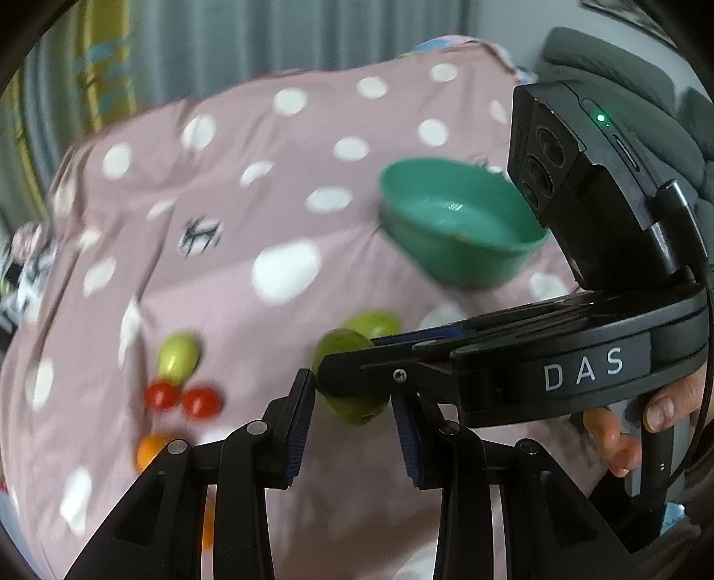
Prompt: How much more depth does point (x=307, y=167) have than point (x=387, y=237)?
Response: 7.0 inches

Prompt: Given point (x=236, y=445) and point (x=560, y=279), return the one closer to the camera.
Response: point (x=236, y=445)

Prompt: What is the depth value of point (x=219, y=369)?
Response: 8.3 inches

Prompt: Camera distance of point (x=487, y=288)?
Response: 10.7 inches

Prompt: Give me the range from the camera to point (x=411, y=306).
Response: 9.3 inches

Prompt: If you stretched a string from point (x=411, y=306) straight to point (x=487, y=288), how long would it be?
Response: 4.0 inches

